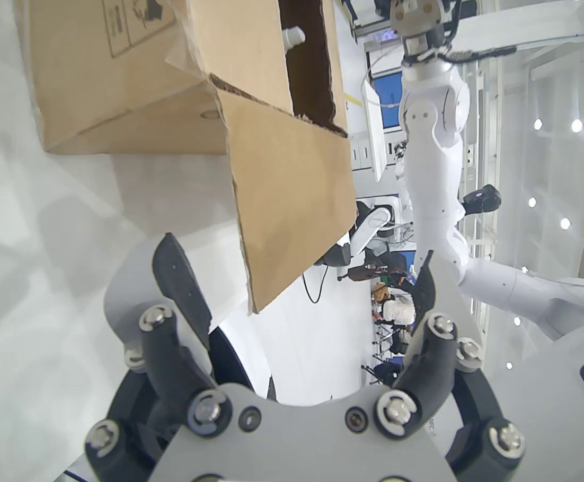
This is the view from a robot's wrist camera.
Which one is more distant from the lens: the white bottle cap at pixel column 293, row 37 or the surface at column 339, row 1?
the surface at column 339, row 1

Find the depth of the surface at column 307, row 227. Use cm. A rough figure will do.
~21 cm

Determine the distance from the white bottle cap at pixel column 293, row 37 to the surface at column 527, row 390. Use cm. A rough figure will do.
~55 cm

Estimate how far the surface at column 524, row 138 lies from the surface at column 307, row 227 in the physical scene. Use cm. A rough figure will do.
~1020 cm

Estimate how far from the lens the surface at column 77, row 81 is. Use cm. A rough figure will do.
~15 cm

